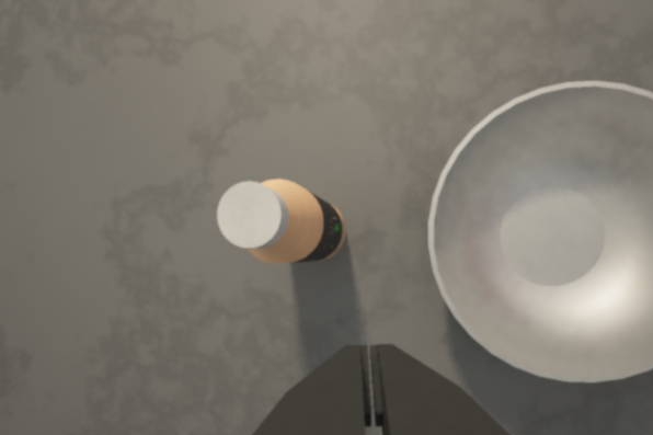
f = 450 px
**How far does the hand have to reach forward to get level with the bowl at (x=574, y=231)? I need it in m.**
0.174

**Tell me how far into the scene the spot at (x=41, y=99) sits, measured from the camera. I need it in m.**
0.373

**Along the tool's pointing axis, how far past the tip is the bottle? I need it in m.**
0.084

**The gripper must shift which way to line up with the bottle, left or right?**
left

